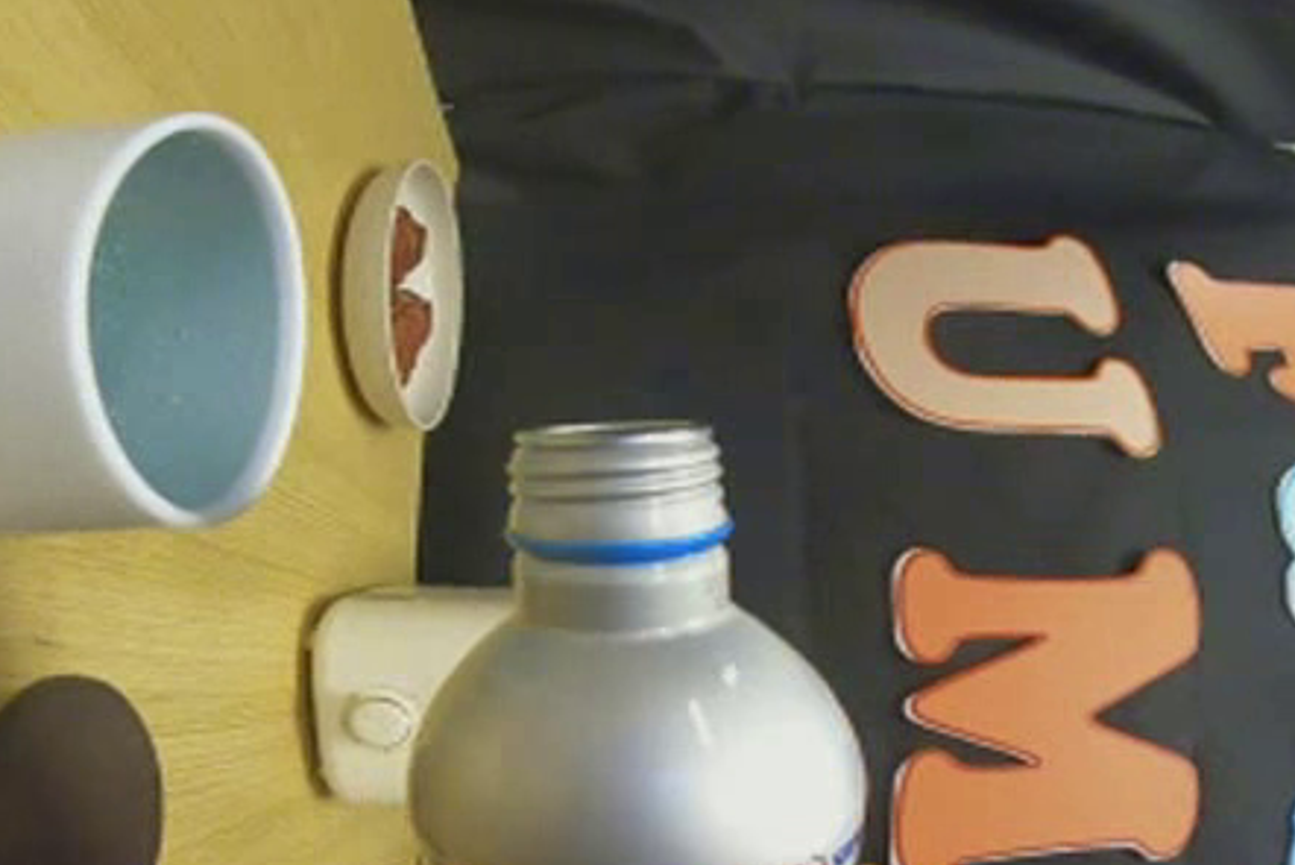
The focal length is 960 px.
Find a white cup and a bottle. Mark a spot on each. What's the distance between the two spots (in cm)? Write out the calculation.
White cup: pixel (92, 417), depth ≈ 9.1 cm
Bottle: pixel (640, 769), depth ≈ 10.7 cm
Gap in the image plane ≈ 7.4 cm
Depth gap = 10.7 - 9.1 = 1.6 cm
Straight-line distance = √(gap in the image plane² + depth gap²) = √(7.4² + 1.6²) = 7.6 cm
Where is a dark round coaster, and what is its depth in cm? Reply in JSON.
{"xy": [68, 778], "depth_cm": 22.2}
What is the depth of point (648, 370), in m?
0.667
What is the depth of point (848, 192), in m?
0.687
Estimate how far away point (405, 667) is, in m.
0.418
